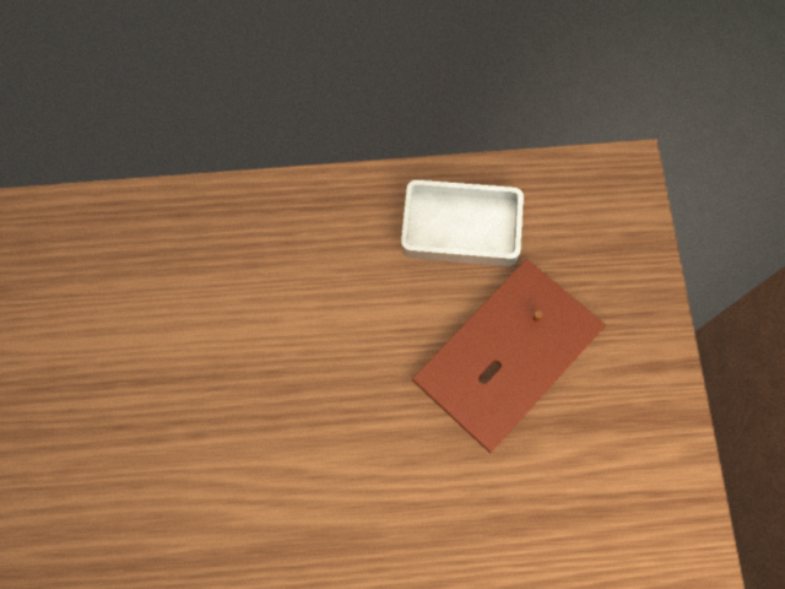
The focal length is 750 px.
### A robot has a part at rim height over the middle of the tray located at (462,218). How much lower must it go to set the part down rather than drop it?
around 17 millimetres

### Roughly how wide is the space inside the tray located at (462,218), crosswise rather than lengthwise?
around 61 millimetres

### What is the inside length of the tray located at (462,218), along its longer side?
around 99 millimetres

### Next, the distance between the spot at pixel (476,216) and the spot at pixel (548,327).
around 125 millimetres

